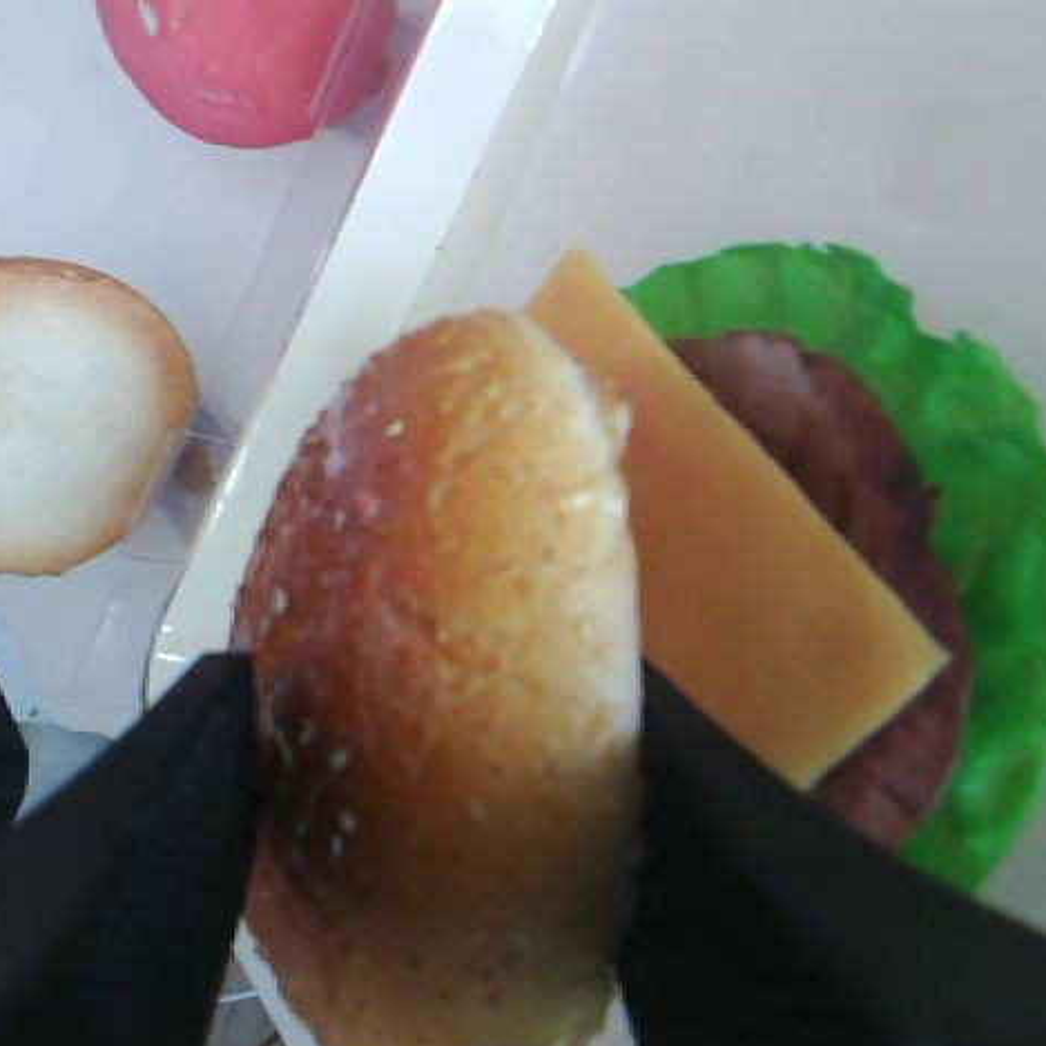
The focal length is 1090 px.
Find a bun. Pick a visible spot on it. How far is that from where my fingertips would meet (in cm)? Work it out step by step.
Where the fingertips would meet: at (419, 724), depth ≈ 12.2 cm
Bun: at (440, 618), depth ≈ 10.0 cm
Forward = object depth − fingertip depth = 10.0 − 12.2 = -2.2 cm
Right of the fingertips ≈ 0.2 cm
Down from the fingertips ≈ -1.4 cm
Total distance = √(forward² + right² + down²) = √((-2.2)² + 0.2² + (-1.4)²) = 2.6 cm
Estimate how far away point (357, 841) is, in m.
0.102
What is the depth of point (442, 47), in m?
0.254
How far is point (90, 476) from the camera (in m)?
0.327
